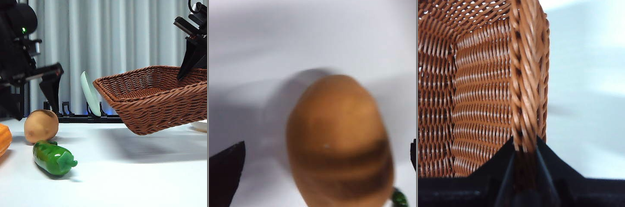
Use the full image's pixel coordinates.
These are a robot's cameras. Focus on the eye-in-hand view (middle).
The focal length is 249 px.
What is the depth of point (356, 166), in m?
0.130
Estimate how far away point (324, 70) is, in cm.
20.8
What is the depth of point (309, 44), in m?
0.208
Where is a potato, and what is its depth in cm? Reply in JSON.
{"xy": [339, 152], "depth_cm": 12.9}
